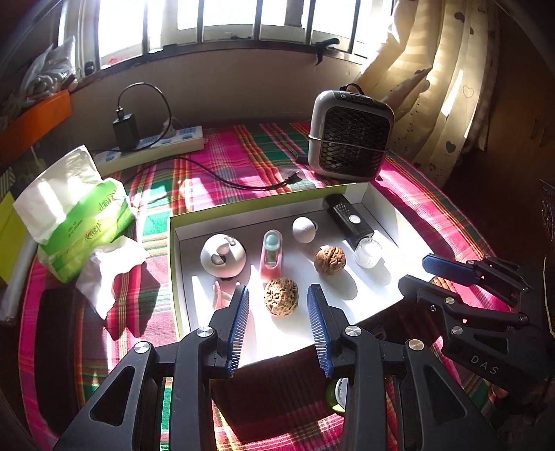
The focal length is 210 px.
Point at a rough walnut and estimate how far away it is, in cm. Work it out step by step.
Location: (281, 296)
Edge pixels: (281, 277), (281, 317)
Apparent size = 317 - 277 = 40 px
Physical size ~ 3.1 cm
Depth = focal length * physical size / apparent size = 210 * 3.1 / 40 = 16.3 cm
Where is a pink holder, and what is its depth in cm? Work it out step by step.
Location: (272, 253)
Edge pixels: (260, 257), (281, 259)
Apparent size = sqrt((281 - 260)**2 + (259 - 257)**2) = 21 px
Physical size ~ 1.8 cm
Depth = focal length * physical size / apparent size = 210 * 1.8 / 21 = 18.0 cm
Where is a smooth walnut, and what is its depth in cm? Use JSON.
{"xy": [330, 260], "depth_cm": 18.3}
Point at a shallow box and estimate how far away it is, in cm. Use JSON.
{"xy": [243, 208], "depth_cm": 21.3}
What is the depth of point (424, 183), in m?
0.358
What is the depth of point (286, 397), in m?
0.125
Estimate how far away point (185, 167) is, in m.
0.316
